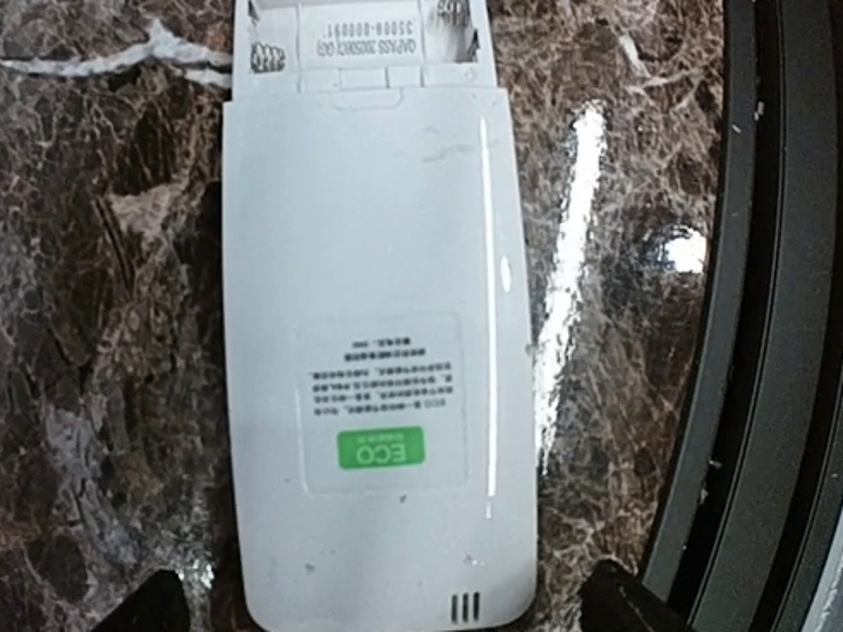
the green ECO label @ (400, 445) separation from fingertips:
28 millimetres
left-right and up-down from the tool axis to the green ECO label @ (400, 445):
2 millimetres to the right; 22 millimetres up
